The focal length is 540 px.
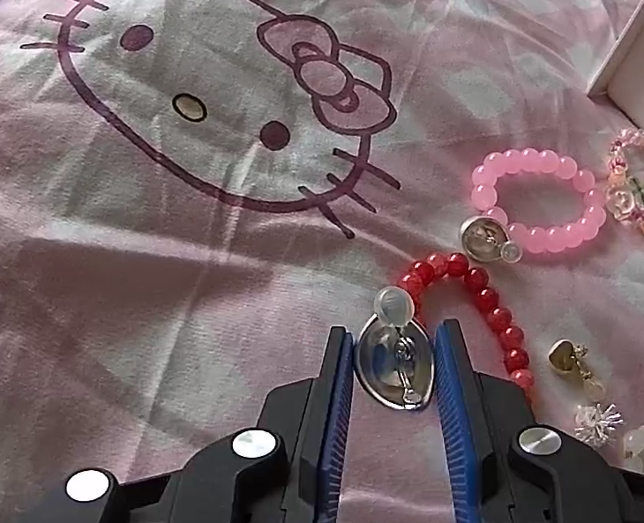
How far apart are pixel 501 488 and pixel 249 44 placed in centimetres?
21.5

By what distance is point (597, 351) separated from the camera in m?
0.21

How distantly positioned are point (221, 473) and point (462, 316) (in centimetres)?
14.2

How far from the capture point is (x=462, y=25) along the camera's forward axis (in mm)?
309

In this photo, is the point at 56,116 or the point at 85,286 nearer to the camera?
the point at 85,286

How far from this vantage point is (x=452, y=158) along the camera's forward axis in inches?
9.57

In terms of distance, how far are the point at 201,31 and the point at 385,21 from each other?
4.37 inches

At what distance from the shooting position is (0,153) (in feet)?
0.53

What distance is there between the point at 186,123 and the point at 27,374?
0.11 metres

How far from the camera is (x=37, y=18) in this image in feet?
0.64

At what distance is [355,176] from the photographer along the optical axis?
0.719 feet

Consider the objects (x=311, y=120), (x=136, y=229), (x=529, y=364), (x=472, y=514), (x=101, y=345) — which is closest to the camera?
(x=472, y=514)

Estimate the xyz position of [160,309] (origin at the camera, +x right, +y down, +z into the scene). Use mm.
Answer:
(-51, 15, 164)

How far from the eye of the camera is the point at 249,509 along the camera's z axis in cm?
7.5

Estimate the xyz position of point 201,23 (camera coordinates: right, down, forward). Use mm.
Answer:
(-57, -106, 225)

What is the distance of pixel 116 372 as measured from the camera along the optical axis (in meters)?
0.15

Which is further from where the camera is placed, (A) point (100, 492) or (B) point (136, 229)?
(B) point (136, 229)

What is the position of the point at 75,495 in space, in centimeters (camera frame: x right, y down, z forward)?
(-3.8, 3.6, 7.2)

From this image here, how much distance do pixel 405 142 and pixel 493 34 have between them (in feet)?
0.45

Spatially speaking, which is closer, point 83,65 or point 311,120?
point 83,65

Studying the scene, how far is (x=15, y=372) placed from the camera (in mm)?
135

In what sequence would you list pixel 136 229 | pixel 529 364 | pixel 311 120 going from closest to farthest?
1. pixel 136 229
2. pixel 529 364
3. pixel 311 120
